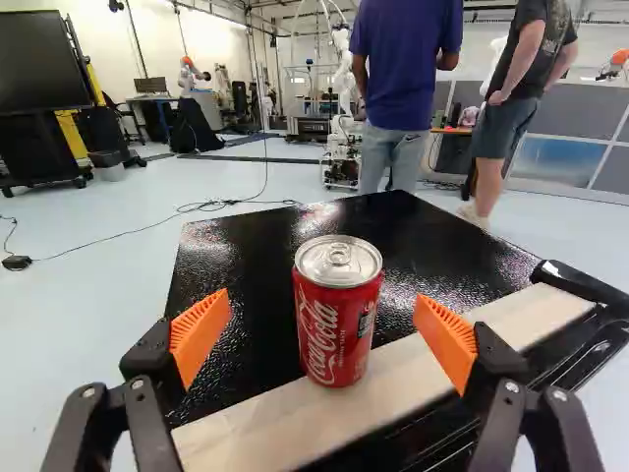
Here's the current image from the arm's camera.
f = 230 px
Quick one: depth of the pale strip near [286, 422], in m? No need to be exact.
0.16 m
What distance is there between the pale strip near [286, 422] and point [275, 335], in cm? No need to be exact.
8 cm
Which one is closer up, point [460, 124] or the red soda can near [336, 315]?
the red soda can near [336, 315]
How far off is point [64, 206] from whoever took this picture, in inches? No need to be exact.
98 in
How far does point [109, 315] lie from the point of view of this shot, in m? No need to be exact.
1.23 m
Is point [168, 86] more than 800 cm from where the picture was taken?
no
